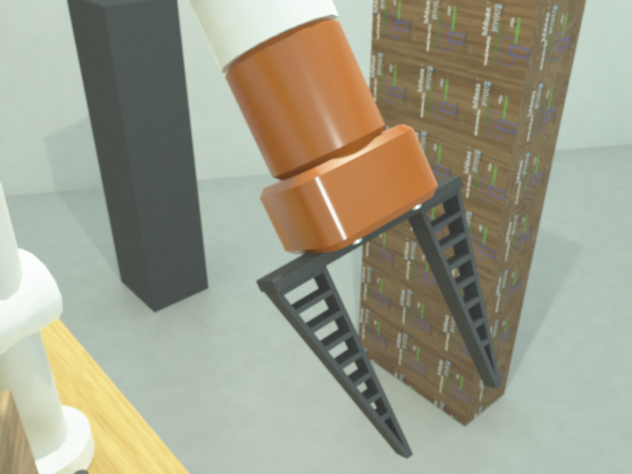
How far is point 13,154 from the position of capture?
294.0cm

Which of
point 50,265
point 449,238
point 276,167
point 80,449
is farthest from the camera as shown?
point 50,265

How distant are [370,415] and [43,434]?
0.437 meters

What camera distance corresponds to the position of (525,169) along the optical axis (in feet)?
4.665

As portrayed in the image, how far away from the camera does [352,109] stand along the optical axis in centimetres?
25.8

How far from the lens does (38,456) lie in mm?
604

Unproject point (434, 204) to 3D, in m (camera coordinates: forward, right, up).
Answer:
(0.298, 0.056, 0.016)

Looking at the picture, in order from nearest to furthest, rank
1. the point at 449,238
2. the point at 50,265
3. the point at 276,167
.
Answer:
1. the point at 276,167
2. the point at 449,238
3. the point at 50,265

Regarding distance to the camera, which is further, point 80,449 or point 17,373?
point 80,449

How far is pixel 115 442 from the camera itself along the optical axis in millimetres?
667

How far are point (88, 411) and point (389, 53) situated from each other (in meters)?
1.123

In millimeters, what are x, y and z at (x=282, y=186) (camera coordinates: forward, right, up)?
(266, -14, 22)

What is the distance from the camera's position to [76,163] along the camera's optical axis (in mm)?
3021

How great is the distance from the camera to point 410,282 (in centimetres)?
174.3

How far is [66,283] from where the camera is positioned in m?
2.396

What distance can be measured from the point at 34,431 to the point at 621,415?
1717 millimetres

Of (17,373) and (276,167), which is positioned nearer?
(276,167)

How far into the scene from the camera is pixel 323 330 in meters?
2.150

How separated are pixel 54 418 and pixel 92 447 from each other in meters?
0.062

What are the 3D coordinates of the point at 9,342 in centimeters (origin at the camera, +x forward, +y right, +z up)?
(52.6, -25.8, -8.9)

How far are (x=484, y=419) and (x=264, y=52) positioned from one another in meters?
1.741

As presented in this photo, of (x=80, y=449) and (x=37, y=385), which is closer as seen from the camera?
(x=37, y=385)

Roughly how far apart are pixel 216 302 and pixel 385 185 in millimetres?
2083
